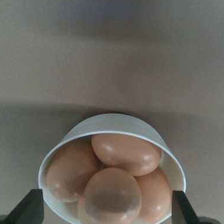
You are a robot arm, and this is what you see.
Determine the lateral and vertical displacement of the end effector required to align it with the white bowl near (112,127) in the gripper frame.
A. 0 centimetres to the right, then 5 centimetres up
B. 0 centimetres to the right, then 5 centimetres down
A
